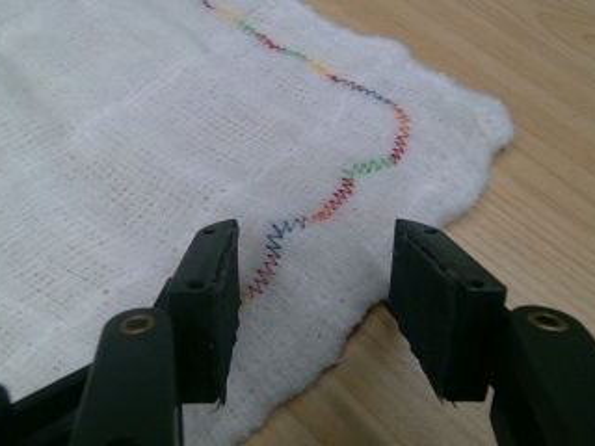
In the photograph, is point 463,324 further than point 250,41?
No

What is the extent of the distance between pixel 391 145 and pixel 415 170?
0.44 inches

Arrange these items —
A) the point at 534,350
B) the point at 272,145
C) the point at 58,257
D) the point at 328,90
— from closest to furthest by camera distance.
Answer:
the point at 534,350
the point at 58,257
the point at 272,145
the point at 328,90

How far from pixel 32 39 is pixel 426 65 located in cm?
14.6

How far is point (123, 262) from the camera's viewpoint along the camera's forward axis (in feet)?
0.305

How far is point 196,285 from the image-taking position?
0.067m

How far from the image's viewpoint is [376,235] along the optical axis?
103mm

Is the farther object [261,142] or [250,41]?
[250,41]

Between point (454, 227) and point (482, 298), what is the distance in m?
0.063

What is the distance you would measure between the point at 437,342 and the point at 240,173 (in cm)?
6.3

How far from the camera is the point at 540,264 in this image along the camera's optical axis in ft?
0.403

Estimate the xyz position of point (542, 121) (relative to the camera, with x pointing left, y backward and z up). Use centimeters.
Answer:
(-8.7, -14.6, 3.6)

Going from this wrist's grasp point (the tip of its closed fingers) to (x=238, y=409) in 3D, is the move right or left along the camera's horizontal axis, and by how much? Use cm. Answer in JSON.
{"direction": "left", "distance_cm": 1.9}

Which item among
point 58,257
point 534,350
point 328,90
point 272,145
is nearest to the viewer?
point 534,350

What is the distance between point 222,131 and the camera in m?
0.126

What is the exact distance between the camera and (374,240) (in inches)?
4.02

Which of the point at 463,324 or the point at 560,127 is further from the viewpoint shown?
the point at 560,127

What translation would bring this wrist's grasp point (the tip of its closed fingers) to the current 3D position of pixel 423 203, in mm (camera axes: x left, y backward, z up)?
(-34, -14, 12)

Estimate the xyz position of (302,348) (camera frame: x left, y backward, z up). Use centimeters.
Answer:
(-0.1, -10.5, -3.3)

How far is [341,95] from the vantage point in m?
0.143

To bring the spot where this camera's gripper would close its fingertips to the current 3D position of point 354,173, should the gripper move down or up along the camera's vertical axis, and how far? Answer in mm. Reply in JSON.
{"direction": "up", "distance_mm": 21}

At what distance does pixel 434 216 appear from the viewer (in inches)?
4.88

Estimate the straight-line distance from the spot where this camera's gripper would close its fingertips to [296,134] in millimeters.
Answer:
38

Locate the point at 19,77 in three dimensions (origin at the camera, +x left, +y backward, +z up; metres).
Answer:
(0.096, -0.134, 0.050)

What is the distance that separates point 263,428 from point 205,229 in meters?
0.051

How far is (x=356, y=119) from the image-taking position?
138 millimetres
